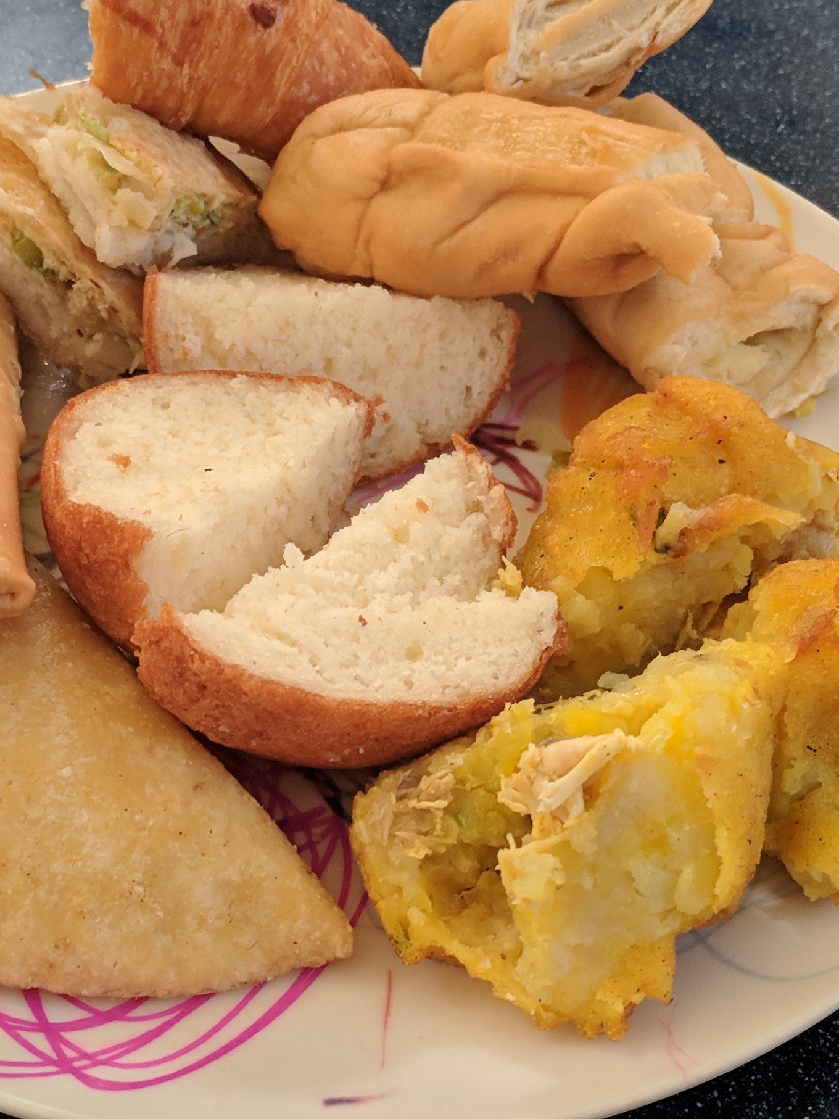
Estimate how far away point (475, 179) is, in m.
0.325
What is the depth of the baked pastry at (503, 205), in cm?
34.5
